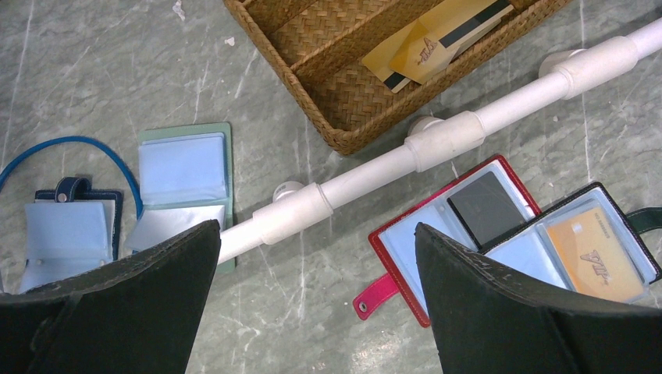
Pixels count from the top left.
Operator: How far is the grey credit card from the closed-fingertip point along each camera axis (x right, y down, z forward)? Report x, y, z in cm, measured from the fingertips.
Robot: (15.3, -0.2, 17.7)
